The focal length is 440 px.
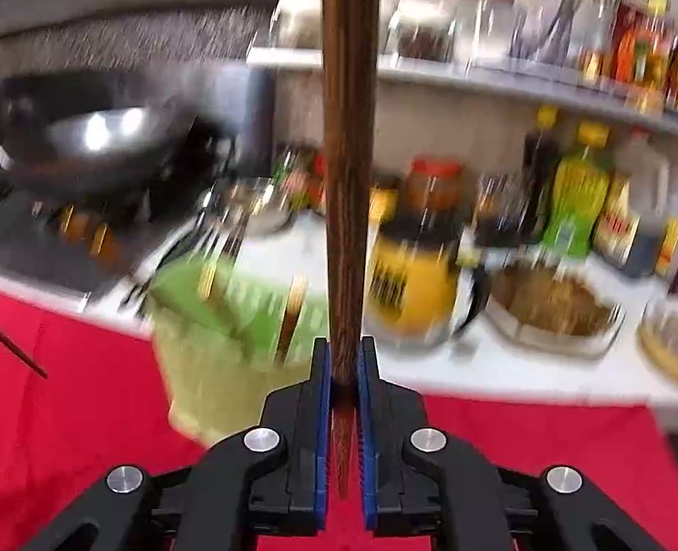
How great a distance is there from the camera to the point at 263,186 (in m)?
0.75

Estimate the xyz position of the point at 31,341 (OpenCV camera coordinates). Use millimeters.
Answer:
(-359, 84, 422)

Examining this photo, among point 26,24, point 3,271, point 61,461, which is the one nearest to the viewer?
point 61,461

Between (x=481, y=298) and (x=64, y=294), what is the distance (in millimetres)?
508

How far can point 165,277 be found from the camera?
332mm

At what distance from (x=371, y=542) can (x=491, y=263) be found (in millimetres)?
510

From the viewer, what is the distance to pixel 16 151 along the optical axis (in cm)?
59.4

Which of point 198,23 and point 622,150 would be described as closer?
point 622,150

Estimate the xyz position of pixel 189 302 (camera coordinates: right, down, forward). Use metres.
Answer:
(-0.124, 0.023, 0.352)

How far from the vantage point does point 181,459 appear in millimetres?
335

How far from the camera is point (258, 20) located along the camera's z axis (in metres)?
0.67

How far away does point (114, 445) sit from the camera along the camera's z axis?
0.33m

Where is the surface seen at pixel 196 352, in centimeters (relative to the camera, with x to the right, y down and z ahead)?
(-10.1, 5.5, 30.0)

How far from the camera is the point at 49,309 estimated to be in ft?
1.56

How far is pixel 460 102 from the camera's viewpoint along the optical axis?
69.0 cm

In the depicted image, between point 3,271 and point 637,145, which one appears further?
point 637,145

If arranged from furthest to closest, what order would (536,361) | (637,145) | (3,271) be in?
(637,145)
(3,271)
(536,361)

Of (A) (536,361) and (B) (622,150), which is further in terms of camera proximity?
(B) (622,150)

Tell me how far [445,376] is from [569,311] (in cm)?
20.4

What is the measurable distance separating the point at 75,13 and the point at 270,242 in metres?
0.65

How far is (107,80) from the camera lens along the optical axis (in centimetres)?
76.6

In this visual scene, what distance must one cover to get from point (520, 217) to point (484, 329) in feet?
0.89

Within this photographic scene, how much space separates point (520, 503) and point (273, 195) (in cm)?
69.8
